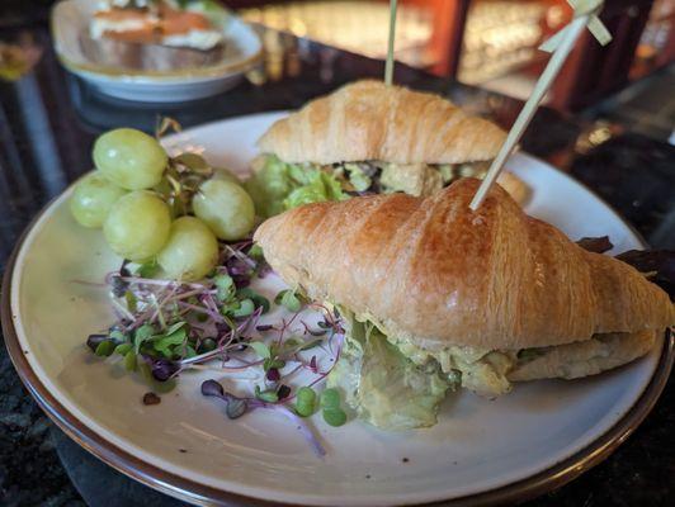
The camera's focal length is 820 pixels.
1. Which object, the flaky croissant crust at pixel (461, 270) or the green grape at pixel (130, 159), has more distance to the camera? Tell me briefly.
Probably the green grape.
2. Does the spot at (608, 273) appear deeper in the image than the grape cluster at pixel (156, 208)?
No
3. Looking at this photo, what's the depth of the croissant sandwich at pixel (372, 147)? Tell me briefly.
Depth: 34.8 cm.
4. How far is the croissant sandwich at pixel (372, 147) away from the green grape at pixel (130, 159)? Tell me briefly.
Estimated: 10.0 cm.
